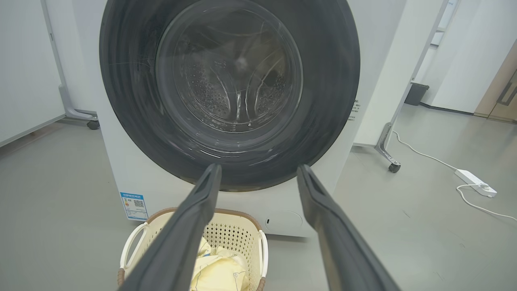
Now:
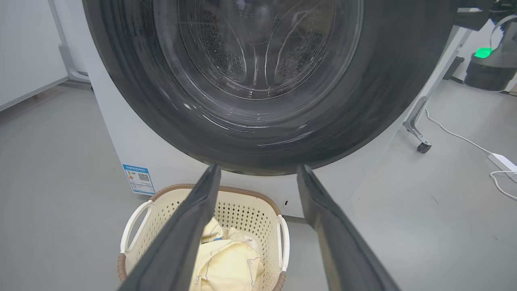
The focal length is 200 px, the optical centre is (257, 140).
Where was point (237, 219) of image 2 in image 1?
[224, 239]
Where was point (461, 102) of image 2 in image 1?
[431, 125]
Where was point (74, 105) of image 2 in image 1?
[69, 141]
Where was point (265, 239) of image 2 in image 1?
[250, 256]
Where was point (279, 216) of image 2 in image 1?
[260, 231]
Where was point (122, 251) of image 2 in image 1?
[121, 266]
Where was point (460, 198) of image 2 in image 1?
[430, 212]
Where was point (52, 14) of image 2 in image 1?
[55, 59]
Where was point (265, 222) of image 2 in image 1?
[249, 240]
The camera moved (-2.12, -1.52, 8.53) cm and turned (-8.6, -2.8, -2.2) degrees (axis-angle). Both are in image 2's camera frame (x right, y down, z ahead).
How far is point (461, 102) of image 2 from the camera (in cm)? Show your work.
In image 1: (431, 125)
Lens distortion: too large to triangulate
Estimated depth ≈ 178.9 cm
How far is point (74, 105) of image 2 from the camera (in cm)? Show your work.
In image 1: (69, 141)
Lens distortion: too large to triangulate
Estimated depth ≈ 93.1 cm
